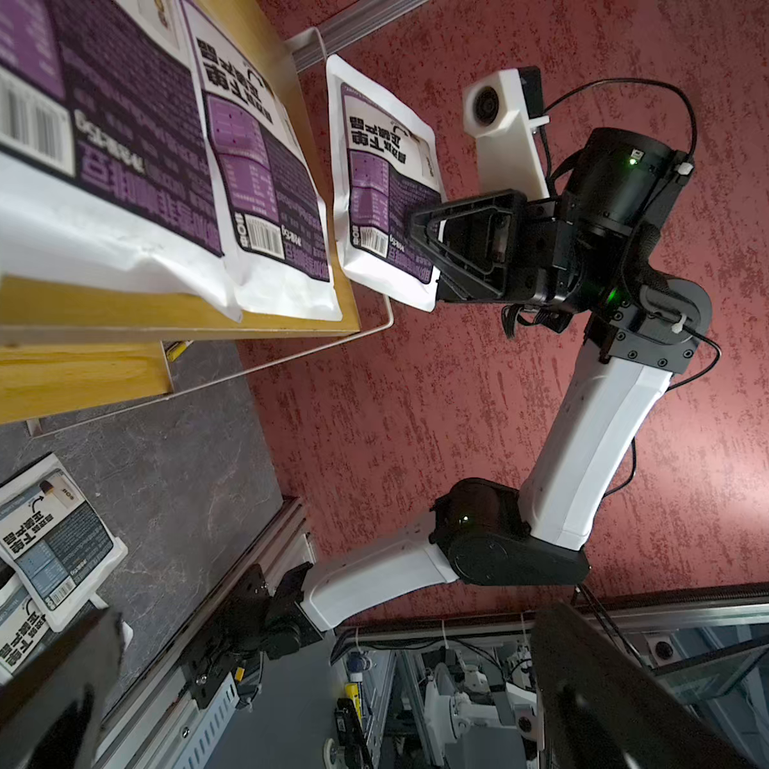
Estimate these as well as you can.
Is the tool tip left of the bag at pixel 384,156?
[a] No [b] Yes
b
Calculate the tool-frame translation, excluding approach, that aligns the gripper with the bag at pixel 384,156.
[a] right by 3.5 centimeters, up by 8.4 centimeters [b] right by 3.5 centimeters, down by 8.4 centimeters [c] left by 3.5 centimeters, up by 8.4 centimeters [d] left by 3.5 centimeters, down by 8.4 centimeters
a
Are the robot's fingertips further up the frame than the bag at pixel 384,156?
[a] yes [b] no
b
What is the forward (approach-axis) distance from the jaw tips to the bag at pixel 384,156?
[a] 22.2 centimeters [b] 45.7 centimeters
a
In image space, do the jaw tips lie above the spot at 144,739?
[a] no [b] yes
b
